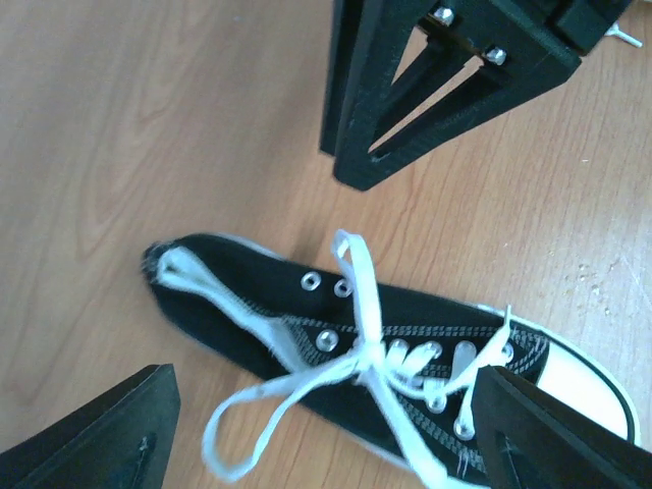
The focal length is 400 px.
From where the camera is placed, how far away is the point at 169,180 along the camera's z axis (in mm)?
263

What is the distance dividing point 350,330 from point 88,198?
198 millimetres

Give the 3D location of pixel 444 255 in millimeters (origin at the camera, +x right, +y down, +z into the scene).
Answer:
(74, 5, 240)

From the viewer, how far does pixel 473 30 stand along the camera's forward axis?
10.9 cm

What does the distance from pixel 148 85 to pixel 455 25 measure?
0.791 feet

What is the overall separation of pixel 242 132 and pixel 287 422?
18.4 cm

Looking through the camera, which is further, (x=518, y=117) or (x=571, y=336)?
(x=518, y=117)

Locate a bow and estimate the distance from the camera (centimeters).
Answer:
(379, 351), 17.2 centimeters

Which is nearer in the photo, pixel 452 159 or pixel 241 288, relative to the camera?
pixel 241 288

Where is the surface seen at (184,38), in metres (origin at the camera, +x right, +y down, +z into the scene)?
(-0.100, -0.152, 0.288)

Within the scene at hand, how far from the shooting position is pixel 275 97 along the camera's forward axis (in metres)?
0.272

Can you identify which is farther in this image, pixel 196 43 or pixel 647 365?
pixel 196 43

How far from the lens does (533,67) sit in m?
0.115

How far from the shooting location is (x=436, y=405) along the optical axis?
0.632 feet

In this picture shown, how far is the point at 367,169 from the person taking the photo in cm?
14.4

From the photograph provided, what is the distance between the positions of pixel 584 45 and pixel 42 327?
30.1 centimetres

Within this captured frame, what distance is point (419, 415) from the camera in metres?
0.194

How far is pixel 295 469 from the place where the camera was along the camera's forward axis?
21.8 centimetres
